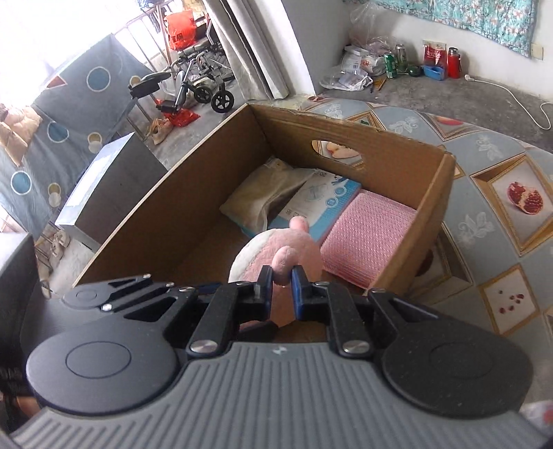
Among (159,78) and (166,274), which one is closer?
(166,274)

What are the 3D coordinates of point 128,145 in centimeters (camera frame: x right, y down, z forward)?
(-75.4, -32.5, 110.8)

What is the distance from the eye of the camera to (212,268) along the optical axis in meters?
0.349

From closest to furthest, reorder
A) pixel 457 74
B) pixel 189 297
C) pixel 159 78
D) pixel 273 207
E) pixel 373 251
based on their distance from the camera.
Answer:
1. pixel 189 297
2. pixel 373 251
3. pixel 273 207
4. pixel 457 74
5. pixel 159 78

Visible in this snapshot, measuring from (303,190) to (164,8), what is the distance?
96.62 inches

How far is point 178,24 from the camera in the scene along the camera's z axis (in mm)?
1441

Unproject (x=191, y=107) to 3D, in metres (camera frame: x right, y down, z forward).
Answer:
(-0.766, -0.900, 2.055)

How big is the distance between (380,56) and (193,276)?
158.6 cm

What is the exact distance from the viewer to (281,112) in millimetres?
327

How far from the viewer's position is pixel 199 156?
34.0 centimetres

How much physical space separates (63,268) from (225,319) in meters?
2.300

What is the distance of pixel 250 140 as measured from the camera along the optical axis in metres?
0.381

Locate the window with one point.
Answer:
(52, 31)

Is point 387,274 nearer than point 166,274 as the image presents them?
Yes

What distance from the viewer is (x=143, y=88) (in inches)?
60.51

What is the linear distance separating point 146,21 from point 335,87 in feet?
5.968

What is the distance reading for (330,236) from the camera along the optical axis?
28.6 centimetres

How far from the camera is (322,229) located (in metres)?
0.298
